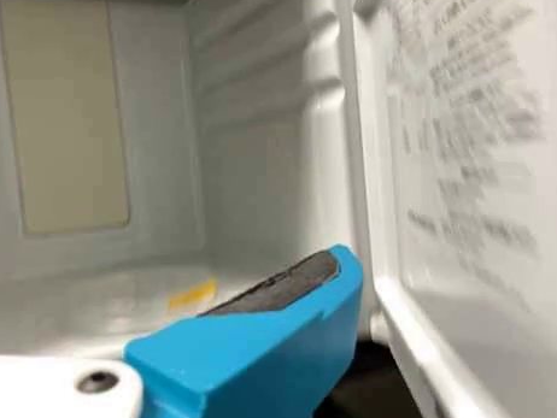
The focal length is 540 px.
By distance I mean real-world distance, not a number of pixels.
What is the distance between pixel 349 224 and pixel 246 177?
0.148 meters

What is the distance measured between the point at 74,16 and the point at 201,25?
116 mm

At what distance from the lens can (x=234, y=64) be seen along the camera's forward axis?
475 mm

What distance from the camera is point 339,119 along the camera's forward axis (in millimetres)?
357

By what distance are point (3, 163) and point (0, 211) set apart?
0.139 ft

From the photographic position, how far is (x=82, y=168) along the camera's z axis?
1.665 feet

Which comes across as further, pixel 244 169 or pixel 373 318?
pixel 244 169

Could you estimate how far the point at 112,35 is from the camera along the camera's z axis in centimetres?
50.9

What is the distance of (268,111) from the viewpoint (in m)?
0.438

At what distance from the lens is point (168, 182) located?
54.7 cm

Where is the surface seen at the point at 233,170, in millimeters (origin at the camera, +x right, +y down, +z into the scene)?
(-42, -36, 500)

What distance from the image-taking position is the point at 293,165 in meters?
0.415

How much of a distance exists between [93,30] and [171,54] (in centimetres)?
7.6

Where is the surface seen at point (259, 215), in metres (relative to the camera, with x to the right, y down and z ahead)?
(-0.016, 0.005, 0.470)

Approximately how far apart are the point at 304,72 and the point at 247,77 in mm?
86

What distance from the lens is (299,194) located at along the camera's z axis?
16.27 inches

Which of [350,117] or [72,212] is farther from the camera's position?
[72,212]

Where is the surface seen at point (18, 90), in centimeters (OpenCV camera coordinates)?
(-22.9, -10.4, 47.3)

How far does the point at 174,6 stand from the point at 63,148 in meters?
0.177

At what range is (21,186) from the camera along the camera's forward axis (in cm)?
48.1
